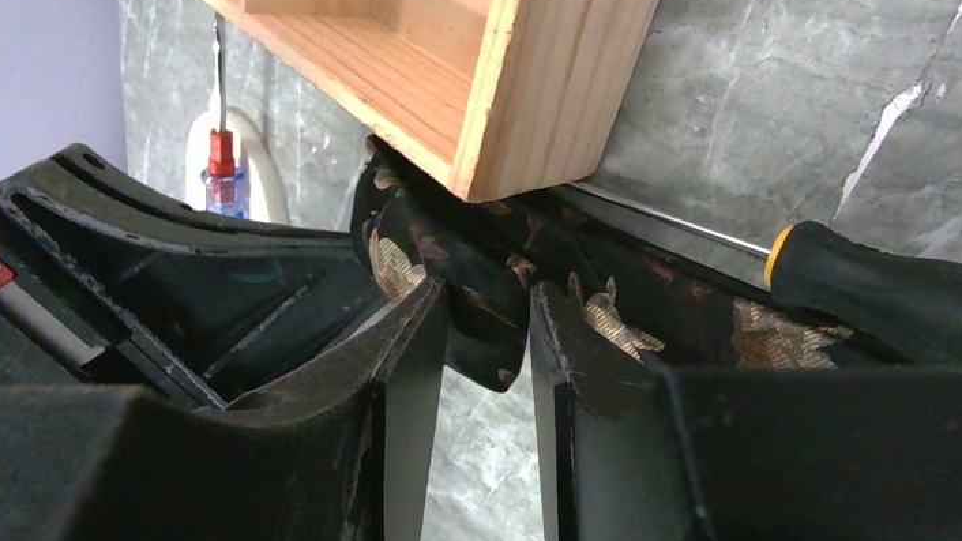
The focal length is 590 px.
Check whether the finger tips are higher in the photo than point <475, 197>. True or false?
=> false
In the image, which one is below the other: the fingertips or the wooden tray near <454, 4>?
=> the fingertips
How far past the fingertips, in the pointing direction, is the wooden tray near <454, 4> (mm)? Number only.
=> 88
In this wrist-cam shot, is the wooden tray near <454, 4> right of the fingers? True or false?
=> false
